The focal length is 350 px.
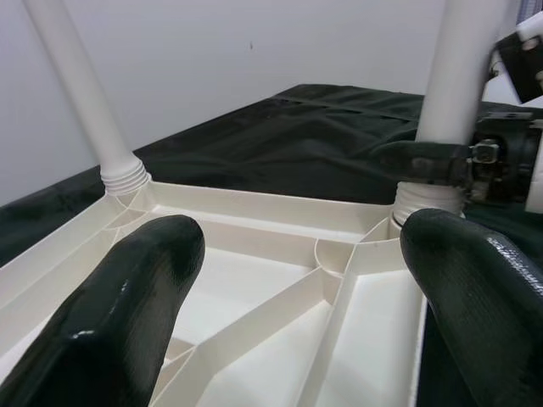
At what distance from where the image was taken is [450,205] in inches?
9.28

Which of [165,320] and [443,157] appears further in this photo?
[443,157]

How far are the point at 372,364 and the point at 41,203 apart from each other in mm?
469

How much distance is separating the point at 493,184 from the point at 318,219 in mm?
130

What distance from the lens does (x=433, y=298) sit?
0.282 ft

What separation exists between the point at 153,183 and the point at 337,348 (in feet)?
0.863

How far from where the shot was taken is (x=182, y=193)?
0.363 m

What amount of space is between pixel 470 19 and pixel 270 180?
0.265 meters

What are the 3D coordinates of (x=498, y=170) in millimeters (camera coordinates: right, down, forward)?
(137, -19, 210)

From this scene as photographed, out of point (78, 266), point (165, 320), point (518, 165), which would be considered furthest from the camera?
point (78, 266)

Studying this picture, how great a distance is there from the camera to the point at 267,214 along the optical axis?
1.049ft

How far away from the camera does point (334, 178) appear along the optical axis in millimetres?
395

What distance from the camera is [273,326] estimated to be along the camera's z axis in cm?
22.7

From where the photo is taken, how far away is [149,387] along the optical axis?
0.230ft

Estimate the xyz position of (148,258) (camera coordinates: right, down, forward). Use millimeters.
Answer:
(-26, 12, 71)

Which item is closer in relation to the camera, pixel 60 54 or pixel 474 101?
pixel 474 101

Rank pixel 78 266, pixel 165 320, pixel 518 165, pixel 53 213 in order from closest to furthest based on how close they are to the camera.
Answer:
pixel 165 320
pixel 518 165
pixel 78 266
pixel 53 213

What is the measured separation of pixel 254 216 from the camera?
0.328 meters

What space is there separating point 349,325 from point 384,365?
3.3 cm

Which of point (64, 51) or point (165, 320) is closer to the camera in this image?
point (165, 320)

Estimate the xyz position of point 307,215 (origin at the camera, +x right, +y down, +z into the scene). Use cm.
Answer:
(2.8, 1.2, 29.8)

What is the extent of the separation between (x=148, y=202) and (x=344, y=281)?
241 millimetres

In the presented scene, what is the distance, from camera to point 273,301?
23.0cm
